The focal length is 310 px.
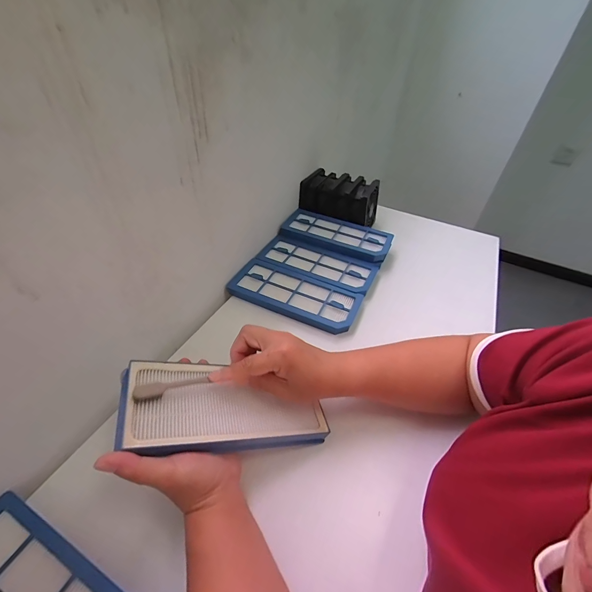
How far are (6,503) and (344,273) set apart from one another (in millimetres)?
492

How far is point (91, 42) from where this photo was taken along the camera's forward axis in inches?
8.54

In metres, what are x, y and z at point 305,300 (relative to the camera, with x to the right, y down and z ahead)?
(0.015, 0.007, 0.498)

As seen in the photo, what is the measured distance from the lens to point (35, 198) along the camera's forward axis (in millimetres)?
220

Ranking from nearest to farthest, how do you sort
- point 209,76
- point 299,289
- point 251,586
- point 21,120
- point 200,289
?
point 21,120 → point 251,586 → point 209,76 → point 200,289 → point 299,289

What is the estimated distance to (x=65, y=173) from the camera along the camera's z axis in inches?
9.10

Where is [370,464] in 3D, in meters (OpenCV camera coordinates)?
(0.080, 0.183, 0.331)

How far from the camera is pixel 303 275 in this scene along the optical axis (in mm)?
527

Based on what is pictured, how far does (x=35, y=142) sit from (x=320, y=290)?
388 mm

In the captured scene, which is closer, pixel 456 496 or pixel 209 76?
pixel 456 496

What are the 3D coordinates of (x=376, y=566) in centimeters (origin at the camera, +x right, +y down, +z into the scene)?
(7.2, 24.2, 27.3)

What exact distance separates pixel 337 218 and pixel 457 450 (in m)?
0.48

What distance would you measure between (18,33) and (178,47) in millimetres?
135

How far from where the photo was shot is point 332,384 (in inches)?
12.23

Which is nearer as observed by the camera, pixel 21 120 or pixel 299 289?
pixel 21 120

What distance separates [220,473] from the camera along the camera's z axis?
26.4 cm

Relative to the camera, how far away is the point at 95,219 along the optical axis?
26.7 centimetres

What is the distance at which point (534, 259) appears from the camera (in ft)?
6.12

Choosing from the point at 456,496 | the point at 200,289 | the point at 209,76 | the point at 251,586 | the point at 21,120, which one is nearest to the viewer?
the point at 21,120

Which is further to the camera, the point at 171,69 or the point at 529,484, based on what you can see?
the point at 171,69

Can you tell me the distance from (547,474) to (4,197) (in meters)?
0.40

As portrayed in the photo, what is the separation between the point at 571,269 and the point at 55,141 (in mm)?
2472

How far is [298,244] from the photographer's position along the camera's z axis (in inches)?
23.69
